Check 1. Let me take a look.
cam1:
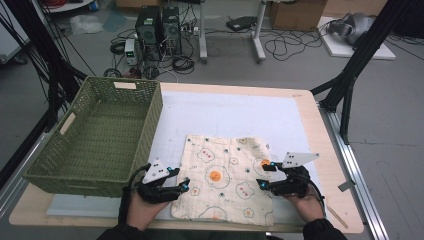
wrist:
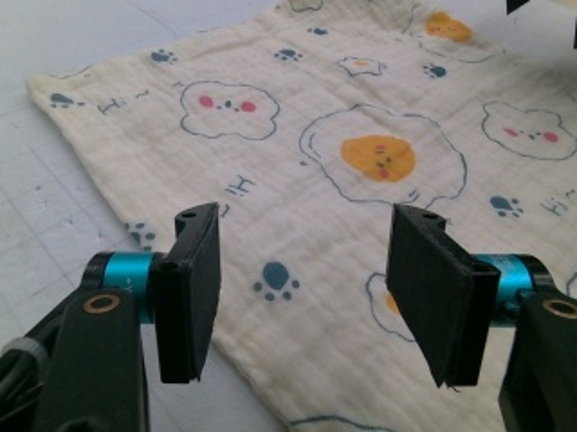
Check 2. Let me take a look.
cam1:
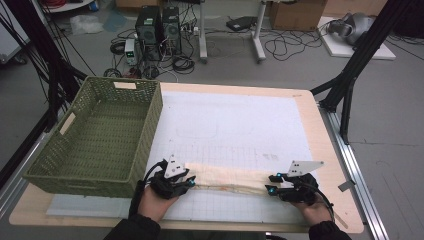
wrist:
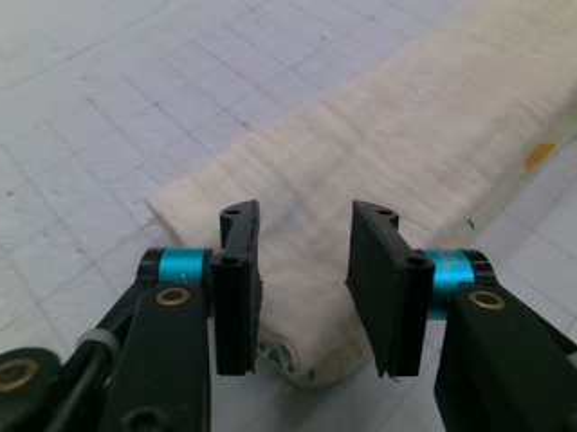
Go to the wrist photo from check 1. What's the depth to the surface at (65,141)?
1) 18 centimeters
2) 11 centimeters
1
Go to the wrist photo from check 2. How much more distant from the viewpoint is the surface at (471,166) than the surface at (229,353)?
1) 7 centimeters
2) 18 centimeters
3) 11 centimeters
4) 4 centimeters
1
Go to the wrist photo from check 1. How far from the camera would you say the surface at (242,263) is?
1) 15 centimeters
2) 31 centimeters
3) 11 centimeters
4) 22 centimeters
1
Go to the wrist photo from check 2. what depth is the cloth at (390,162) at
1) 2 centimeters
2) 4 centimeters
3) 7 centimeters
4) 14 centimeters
4
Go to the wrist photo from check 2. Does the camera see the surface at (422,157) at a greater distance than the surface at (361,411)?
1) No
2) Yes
2
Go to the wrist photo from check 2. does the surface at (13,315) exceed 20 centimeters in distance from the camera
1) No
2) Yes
1
